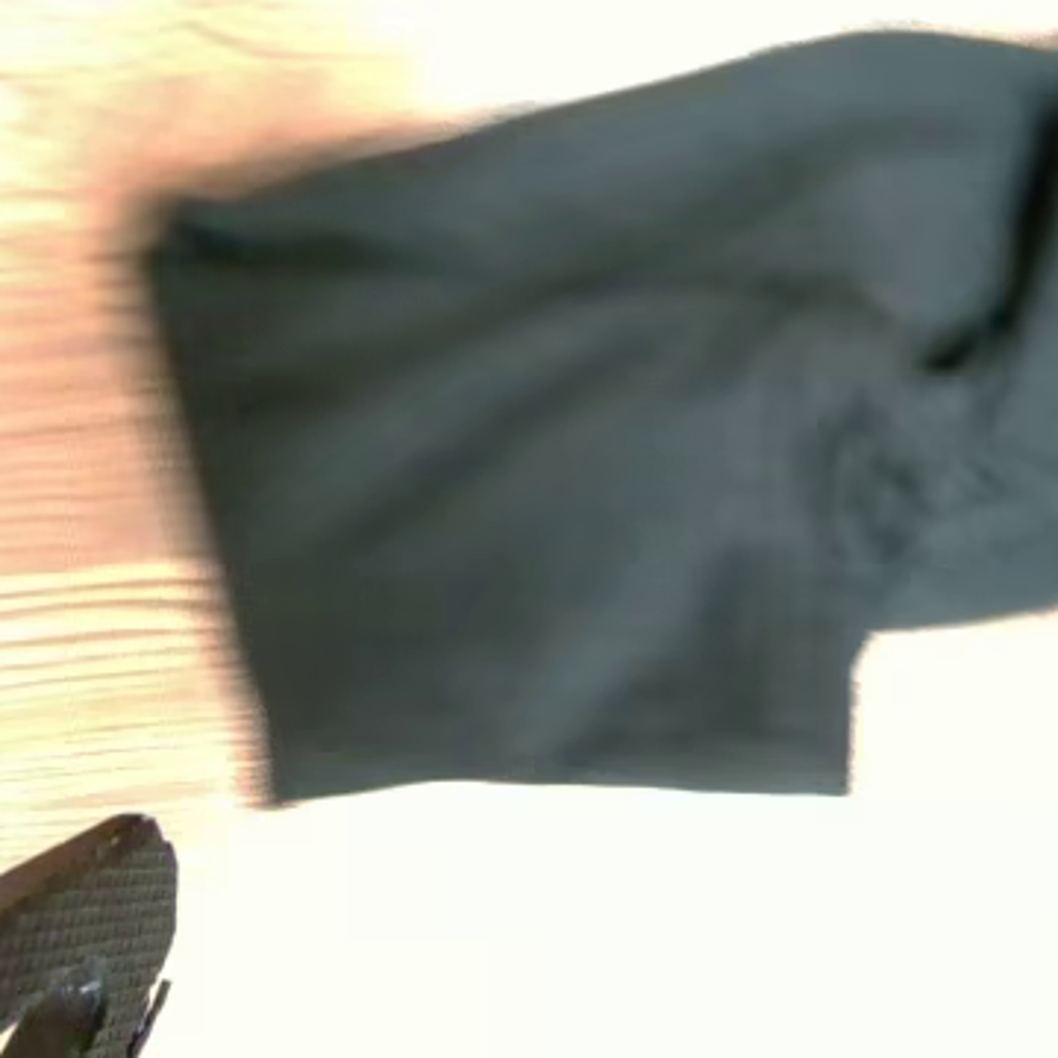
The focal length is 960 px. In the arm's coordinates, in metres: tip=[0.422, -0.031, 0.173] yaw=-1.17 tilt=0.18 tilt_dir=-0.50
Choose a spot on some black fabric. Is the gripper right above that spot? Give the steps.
Black fabric: at (853, 336)
Spot straight below the gripper: (540, 432)
Error right in the picture ≈ 0.088 m
Error up in the picture ≈ 0.026 m
Picture right, in the arm's axes = (cos(yaw), sin(yaw)) = (cos(-1.17), sin(-1.17)) = (0.390, -0.921)
Picture up, in the arm's axes = (-sin(yaw), cos(yaw)) = (0.921, 0.390)
Move = error right · picture right + error up · picture up = 0.088 · (0.390, -0.921) + 0.026 · (0.921, 0.390) = (0.058, -0.071) m
Target = tip + move = (0.422, -0.031) + (0.058, -0.071) = (0.480, -0.102) m
Distance to move = √(0.058² + (-0.071)²) = 0.092 m
Lined up (within 0.02 m)? 0.092 ≥ 0.02, so no
